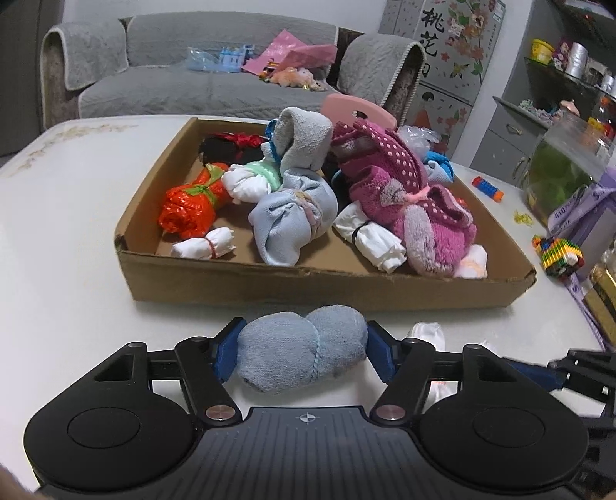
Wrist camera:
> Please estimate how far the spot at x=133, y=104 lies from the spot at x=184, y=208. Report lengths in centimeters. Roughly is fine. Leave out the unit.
99
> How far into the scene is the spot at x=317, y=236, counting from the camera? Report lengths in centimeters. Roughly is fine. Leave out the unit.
21
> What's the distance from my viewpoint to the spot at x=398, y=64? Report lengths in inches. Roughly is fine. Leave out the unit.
33
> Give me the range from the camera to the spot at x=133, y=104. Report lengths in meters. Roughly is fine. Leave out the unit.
0.80
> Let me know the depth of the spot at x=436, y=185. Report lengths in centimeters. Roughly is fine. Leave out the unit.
21
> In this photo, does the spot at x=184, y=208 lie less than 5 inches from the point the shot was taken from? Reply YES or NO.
NO
